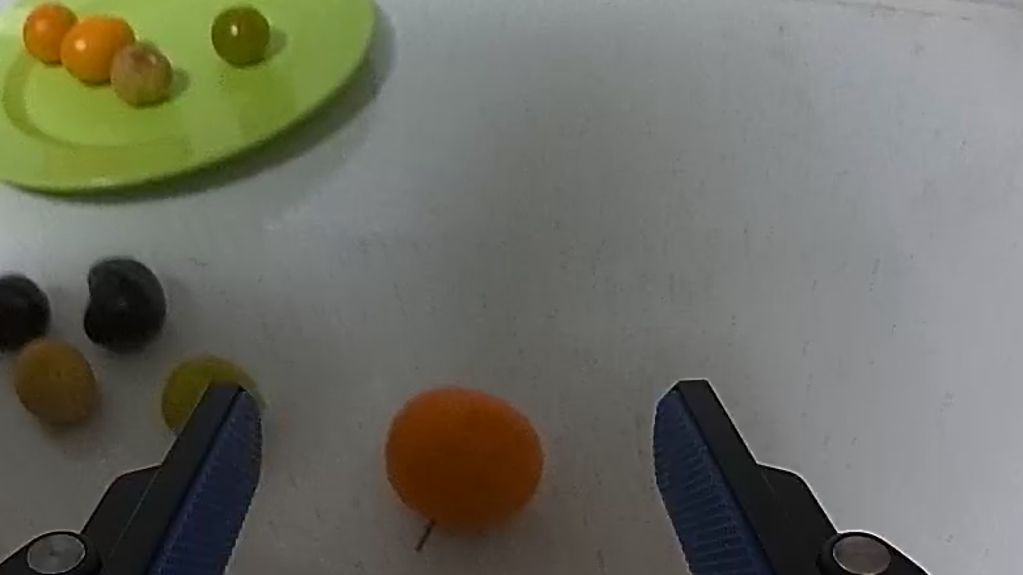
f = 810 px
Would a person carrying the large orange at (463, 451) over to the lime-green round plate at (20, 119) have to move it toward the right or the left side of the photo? Left
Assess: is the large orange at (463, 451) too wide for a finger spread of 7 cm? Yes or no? No
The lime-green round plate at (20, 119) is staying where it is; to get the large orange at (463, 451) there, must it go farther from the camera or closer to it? Farther
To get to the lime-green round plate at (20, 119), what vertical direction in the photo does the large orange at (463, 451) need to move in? Up
